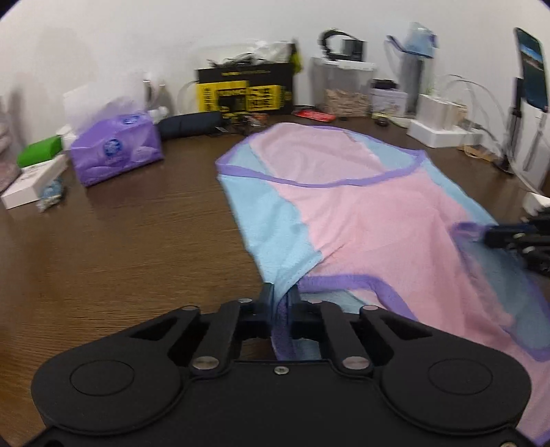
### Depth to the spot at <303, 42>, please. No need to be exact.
457 mm

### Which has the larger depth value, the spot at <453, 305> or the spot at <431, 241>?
the spot at <431, 241>

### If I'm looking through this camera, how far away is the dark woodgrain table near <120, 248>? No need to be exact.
204 mm

